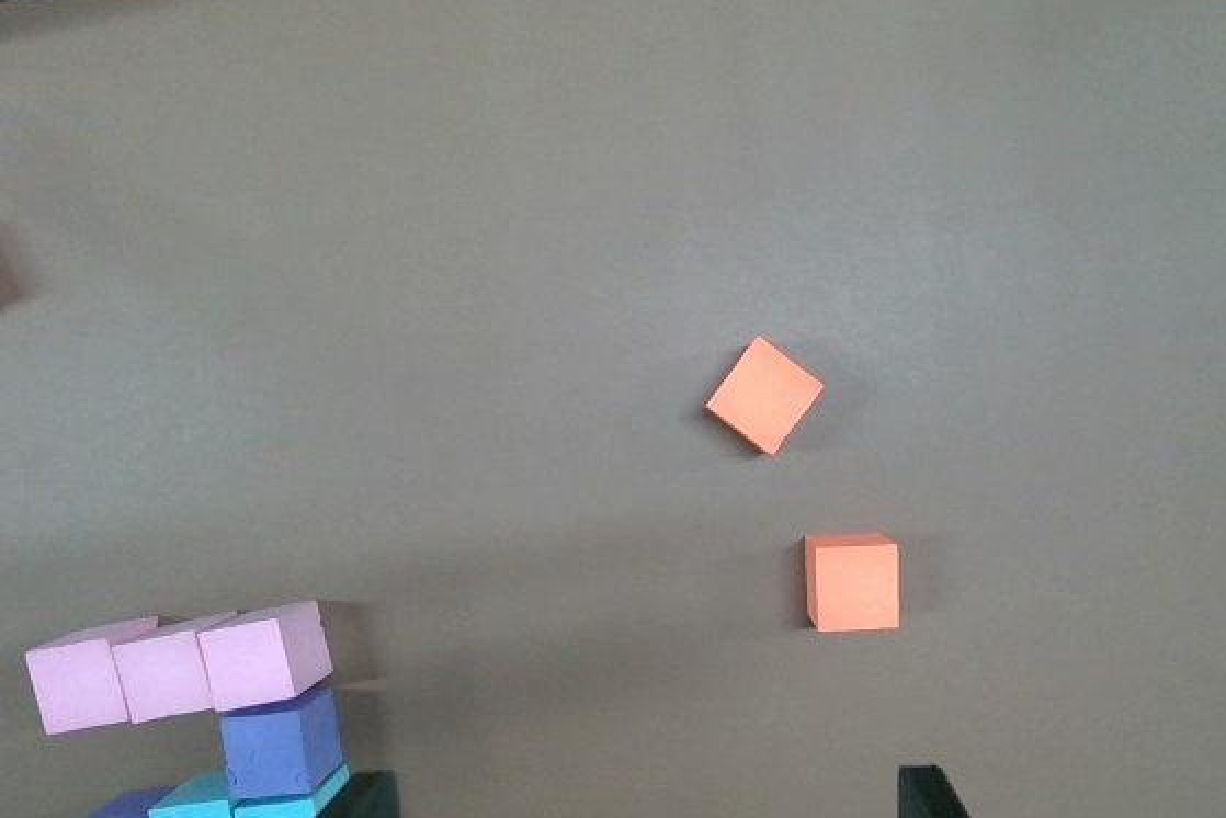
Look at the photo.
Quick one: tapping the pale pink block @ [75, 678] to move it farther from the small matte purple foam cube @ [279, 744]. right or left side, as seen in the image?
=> right
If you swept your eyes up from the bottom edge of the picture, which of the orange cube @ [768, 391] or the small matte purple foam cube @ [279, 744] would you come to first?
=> the small matte purple foam cube
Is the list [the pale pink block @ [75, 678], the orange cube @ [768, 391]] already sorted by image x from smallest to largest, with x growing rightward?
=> yes
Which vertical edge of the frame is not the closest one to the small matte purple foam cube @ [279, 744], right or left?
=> right
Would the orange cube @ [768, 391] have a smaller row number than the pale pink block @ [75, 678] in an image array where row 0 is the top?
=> yes
